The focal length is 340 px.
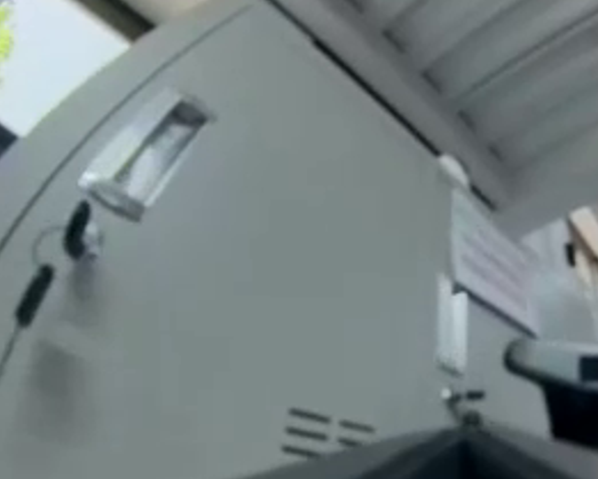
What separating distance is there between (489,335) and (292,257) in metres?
0.243

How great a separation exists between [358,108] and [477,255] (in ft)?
0.752

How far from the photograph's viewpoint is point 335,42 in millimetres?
1188

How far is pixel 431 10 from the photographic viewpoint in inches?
44.93

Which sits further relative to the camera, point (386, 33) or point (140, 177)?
point (386, 33)

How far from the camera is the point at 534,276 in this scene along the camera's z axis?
464 millimetres

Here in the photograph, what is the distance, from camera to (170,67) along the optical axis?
0.873 feet

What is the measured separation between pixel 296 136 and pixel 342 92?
10.7cm

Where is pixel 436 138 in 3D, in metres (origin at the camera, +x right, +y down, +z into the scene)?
(0.544, -0.435, 1.344)

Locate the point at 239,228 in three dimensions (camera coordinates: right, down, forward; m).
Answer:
(-0.039, -0.008, 0.244)

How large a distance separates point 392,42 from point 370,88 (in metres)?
0.243

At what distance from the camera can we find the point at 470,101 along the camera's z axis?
135.1 centimetres

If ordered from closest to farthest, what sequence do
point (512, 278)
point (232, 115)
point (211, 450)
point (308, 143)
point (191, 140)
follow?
point (211, 450)
point (191, 140)
point (232, 115)
point (308, 143)
point (512, 278)

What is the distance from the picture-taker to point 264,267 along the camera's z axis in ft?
0.787

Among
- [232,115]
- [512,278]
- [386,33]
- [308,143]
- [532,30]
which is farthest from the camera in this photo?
[386,33]

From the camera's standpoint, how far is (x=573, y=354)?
6.64 inches

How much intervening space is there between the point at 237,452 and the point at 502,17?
150.2 cm

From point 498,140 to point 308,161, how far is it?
1522 mm

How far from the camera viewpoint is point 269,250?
0.811 ft

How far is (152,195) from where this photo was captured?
22.2 centimetres

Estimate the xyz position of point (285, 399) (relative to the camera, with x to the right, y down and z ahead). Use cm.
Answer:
(-1.3, 9.5, 20.6)

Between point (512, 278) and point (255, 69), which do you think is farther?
point (512, 278)

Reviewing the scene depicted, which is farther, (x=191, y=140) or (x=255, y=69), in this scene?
(x=255, y=69)
